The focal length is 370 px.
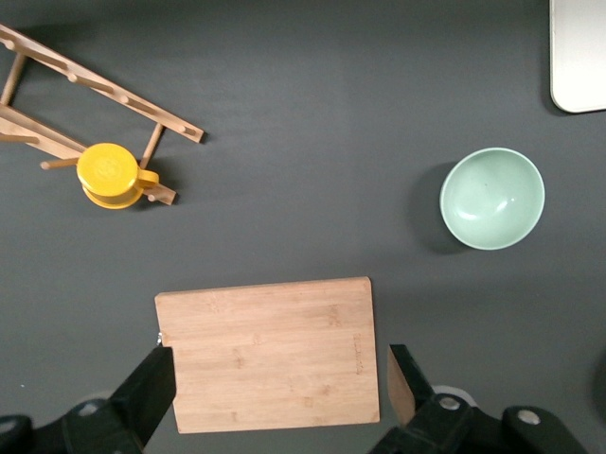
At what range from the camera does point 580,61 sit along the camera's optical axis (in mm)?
494

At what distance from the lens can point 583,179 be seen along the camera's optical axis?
0.525m

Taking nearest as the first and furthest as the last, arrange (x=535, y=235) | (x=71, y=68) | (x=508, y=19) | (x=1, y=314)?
(x=71, y=68) < (x=508, y=19) < (x=535, y=235) < (x=1, y=314)

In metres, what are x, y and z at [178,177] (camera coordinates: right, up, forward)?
(-0.190, 0.080, 0.545)

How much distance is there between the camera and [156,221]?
1.829 feet

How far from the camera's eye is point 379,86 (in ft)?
1.690

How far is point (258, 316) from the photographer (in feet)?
1.839

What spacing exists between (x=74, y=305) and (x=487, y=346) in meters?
0.658

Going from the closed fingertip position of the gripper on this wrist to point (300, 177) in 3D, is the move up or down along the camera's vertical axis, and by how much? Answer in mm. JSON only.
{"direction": "up", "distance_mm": 141}

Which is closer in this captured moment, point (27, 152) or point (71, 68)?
point (71, 68)

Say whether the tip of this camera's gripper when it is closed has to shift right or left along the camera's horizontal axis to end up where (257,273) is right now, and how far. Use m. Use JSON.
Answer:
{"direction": "left", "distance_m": 0.065}

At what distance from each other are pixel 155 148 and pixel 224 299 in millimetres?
247

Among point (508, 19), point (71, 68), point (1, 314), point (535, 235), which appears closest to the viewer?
point (71, 68)

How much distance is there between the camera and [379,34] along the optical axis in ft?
1.654

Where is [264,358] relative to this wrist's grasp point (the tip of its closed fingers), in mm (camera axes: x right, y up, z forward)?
(-54, -138, 408)

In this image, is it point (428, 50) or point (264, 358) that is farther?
point (264, 358)

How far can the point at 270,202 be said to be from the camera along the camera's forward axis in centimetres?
54.7

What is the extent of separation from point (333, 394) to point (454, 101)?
1.563 ft

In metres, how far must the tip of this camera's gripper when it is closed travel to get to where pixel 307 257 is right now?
0.394

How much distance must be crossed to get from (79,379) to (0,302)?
0.580 ft

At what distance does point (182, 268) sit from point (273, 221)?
0.160m

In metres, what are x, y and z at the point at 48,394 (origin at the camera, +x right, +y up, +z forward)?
(-0.432, -0.276, 0.611)

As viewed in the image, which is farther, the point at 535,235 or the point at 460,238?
the point at 535,235

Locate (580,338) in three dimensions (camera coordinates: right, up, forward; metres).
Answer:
(0.425, -0.166, 0.562)

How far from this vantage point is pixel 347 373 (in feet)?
1.872

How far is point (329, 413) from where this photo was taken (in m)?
0.584

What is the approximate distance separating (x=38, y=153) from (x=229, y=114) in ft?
0.977
